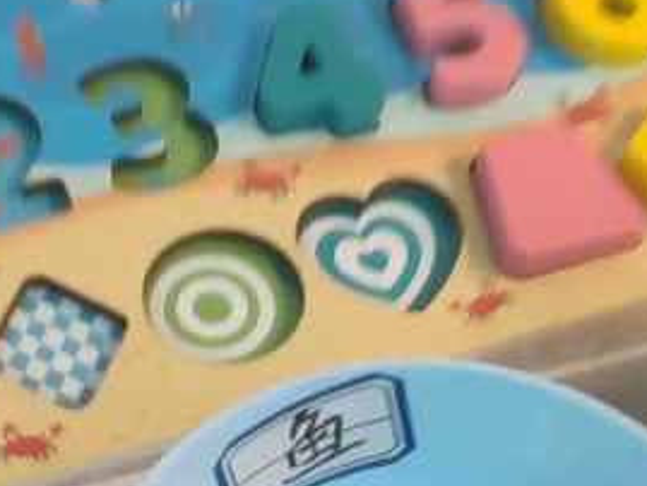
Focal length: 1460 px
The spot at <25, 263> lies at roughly 31.1 cm from the camera.
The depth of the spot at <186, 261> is 31.9 cm.
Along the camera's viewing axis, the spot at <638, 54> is 36.0 cm out.
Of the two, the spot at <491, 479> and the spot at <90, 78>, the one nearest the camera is the spot at <491, 479>.
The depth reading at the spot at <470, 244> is 32.7 cm.
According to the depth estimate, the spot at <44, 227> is 31.7 cm from the camera.
